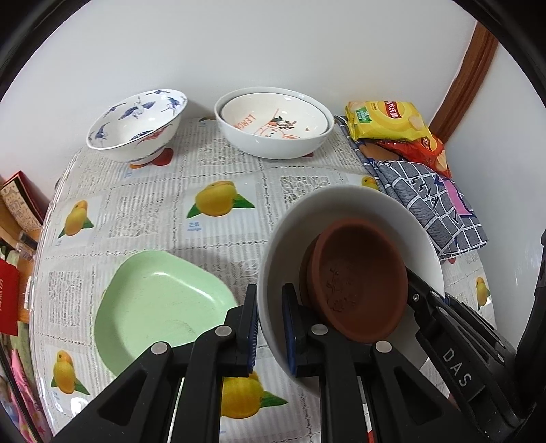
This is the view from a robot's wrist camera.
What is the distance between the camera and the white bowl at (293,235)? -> About 4.5 inches from the camera.
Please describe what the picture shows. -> A black gripper is positioned at a large white bowl containing a smaller brown bowl, on a table with a lemon-patterned covering that also holds other bowls, a green plate, snack packets and a folded checked cloth.
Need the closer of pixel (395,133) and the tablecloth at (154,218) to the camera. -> Pretty sure it's the tablecloth at (154,218).
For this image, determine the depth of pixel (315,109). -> That's 12.9 inches.
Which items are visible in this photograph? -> Bowls, a green plate, snack packets, a folded cloth, a patterned tablecloth and a black gripper.
